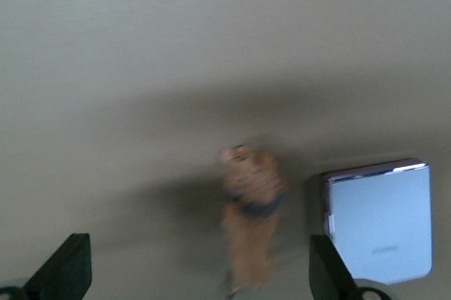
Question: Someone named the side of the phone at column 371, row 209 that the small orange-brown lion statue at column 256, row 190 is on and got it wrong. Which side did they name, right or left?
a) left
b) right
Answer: b

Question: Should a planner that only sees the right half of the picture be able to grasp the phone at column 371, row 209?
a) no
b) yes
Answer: b

